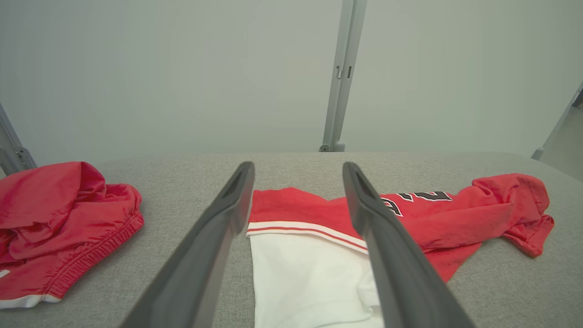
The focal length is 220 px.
Query: Which is nearest the camera out of the spot at pixel [350, 302] and the spot at pixel [75, 218]?
Result: The spot at pixel [350, 302]
Query: Which is the more faraway one, the spot at pixel [290, 281] or the spot at pixel [366, 15]?
Result: The spot at pixel [366, 15]
Query: Give me the range from the camera to the spot at pixel [237, 40]. No need to be exact.
Result: 60 cm
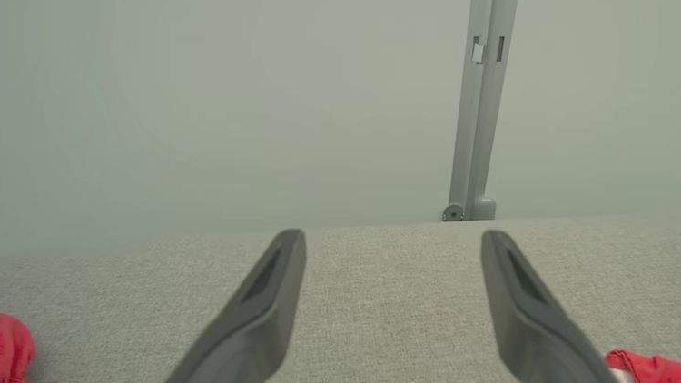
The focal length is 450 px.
Query: Which is the more faraway one, the spot at pixel [401, 90] or the spot at pixel [307, 372]?
Result: The spot at pixel [401, 90]
Query: Give me the range from the camera to the spot at pixel [253, 222]. No need to be exact.
Result: 72 cm
